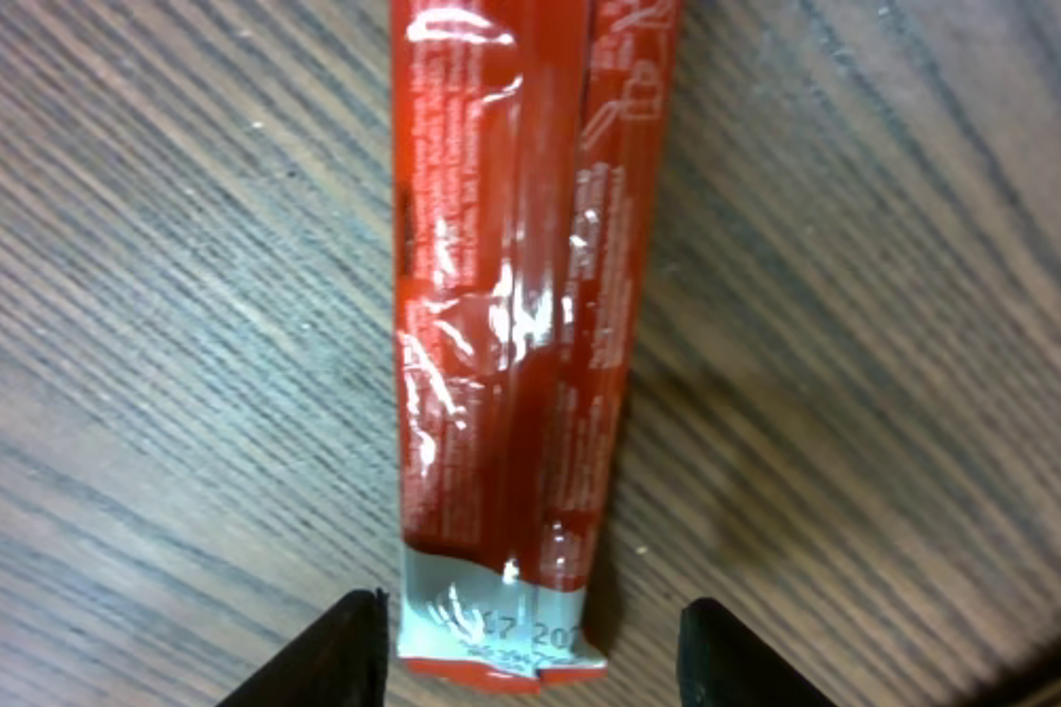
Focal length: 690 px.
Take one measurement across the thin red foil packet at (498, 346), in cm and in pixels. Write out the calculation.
Actual size ≈ 2.8 cm
Edges: (397, 346), (632, 346)
Size in the image = 632 - 397 = 235 px
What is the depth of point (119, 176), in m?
0.09
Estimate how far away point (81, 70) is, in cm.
8.3
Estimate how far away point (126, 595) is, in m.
0.13
